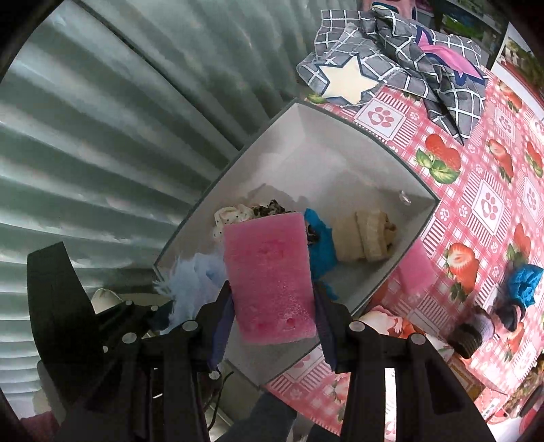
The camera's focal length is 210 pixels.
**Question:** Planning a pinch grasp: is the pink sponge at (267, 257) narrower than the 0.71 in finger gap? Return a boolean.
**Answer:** false

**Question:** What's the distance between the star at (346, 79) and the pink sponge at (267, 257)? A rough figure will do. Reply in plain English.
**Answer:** The star at (346, 79) and the pink sponge at (267, 257) sit about 14 in from each other.

